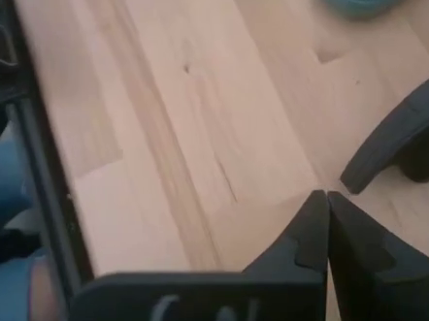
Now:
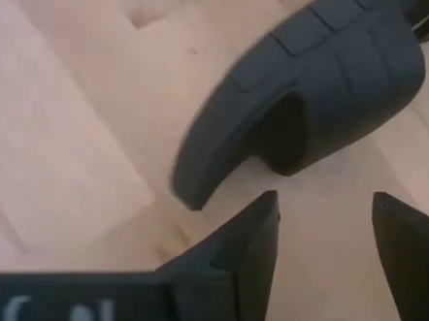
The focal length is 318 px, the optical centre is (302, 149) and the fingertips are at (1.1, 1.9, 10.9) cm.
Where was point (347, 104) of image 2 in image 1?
out of view
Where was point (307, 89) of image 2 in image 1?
out of view
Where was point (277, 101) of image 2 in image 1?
out of view
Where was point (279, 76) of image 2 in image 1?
out of view
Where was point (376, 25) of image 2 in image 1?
out of view
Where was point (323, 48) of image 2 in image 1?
out of view
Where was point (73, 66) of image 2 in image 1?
[278, 86]
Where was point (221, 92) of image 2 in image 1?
[401, 110]
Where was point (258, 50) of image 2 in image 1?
[427, 85]
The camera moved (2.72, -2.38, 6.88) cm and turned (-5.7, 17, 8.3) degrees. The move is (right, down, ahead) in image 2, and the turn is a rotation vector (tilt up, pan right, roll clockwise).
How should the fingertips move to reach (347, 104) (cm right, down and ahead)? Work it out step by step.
Match in image 1: out of view, so can't triangulate
Depth by eye ≈ 13.7 cm
Right of the camera = (x − centre x) × depth ÷ focal length = (347 − 302) × 13.7 ÷ 318 = 1.9 cm
Down from the camera = (y − centre y) × depth ÷ focal length = (104 − 149) × 13.7 ÷ 318 = -1.9 cm
Offset = (right, down, depth) − fingertips = (1.9, -1.9, 13.7) − (1.1, 1.9, 10.9) = (0.8, -3.8, 2.8) cm
Between the fingers? no
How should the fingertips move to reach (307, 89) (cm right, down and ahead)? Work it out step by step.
Match in image 1: out of view, so can't triangulate
Depth by eye ≈ 12.7 cm
Right of the camera = (x − centre x) × depth ÷ focal length = (307 − 302) × 12.7 ÷ 318 = 0.2 cm
Down from the camera = (y − centre y) × depth ÷ focal length = (89 − 149) × 12.7 ÷ 318 = -2.4 cm
Offset = (right, down, depth) − fingertips = (0.2, -2.4, 12.7) − (1.1, 1.9, 10.9) = (-0.9, -4.3, 1.8) cm
Between the fingers? no
